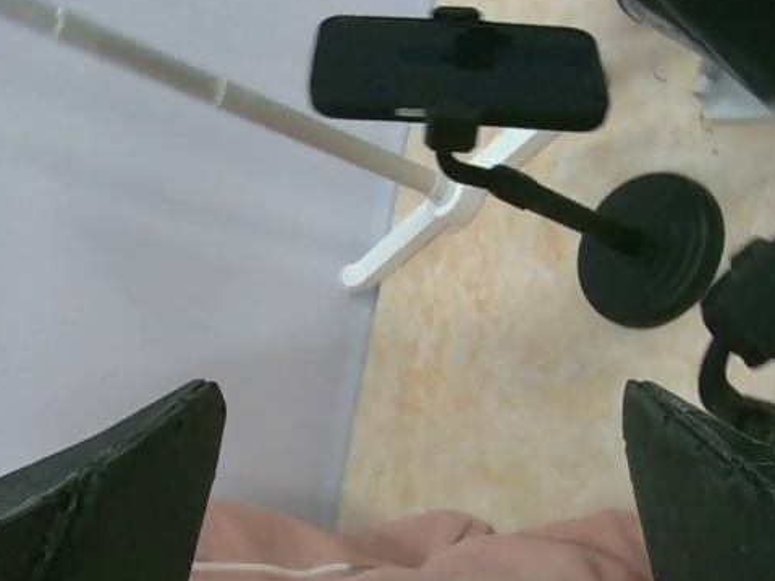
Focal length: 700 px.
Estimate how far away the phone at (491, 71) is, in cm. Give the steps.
True span ~ 14.9 cm
Opposite edges: (312, 62), (606, 78)
Span in the image = sqrt((606 - 312)**2 + (78 - 62)**2) = 294 px
Distance from the camera = focal length * true span / span in the image = 700 * 14.9 / 294 = 35.5 cm
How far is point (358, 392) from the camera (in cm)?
75.6
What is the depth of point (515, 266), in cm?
60.0
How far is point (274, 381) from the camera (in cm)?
75.3
